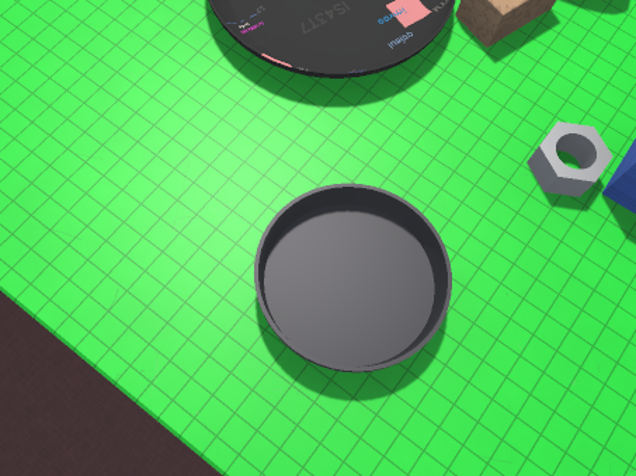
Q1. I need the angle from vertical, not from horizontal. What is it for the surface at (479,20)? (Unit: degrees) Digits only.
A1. 0

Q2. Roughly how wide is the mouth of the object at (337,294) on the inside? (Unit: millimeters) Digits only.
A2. 104

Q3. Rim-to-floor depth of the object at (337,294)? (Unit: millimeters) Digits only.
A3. 17

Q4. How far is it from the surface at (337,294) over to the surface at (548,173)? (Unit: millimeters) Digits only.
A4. 149

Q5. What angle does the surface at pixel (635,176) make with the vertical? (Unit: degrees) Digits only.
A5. 0

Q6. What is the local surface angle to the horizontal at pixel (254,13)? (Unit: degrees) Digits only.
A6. 0

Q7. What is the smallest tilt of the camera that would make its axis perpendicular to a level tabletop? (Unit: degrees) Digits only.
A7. 23

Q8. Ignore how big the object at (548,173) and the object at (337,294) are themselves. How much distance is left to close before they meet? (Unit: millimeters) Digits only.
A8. 84

